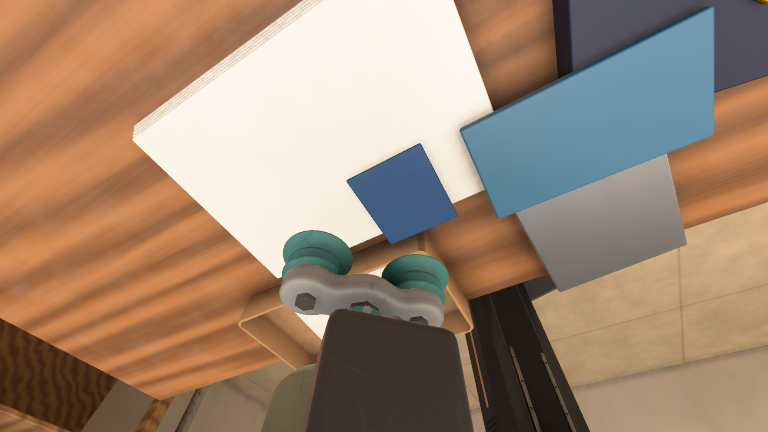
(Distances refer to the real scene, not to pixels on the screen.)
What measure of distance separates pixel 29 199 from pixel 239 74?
28.5 centimetres

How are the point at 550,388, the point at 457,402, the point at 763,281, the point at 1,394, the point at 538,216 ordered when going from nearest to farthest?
the point at 457,402
the point at 538,216
the point at 550,388
the point at 1,394
the point at 763,281

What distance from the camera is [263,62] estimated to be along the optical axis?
0.717 ft

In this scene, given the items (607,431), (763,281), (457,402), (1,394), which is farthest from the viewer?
(607,431)

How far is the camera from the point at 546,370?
789 millimetres

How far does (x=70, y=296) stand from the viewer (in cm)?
40.3

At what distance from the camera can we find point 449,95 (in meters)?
0.228

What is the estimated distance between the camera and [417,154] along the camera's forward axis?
252mm

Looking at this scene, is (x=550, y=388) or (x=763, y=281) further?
(x=763, y=281)

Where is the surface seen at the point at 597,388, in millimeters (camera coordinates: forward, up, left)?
(1930, -1052, -1302)

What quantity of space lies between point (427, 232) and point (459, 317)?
12.4 centimetres

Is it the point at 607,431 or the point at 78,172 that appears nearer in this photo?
the point at 78,172

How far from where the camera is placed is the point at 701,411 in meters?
1.642

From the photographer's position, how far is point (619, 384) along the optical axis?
1.891m

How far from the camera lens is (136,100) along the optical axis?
26.0cm

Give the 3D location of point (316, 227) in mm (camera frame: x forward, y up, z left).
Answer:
(300, -11, 64)

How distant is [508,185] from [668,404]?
231.2cm

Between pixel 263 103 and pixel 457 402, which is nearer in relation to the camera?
pixel 457 402

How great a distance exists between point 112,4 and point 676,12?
37.3 cm

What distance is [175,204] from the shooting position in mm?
318

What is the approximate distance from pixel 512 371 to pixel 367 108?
0.764 m

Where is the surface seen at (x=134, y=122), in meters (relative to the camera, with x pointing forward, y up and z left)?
(0.271, 0.080, 0.213)

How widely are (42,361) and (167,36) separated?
1.691 meters
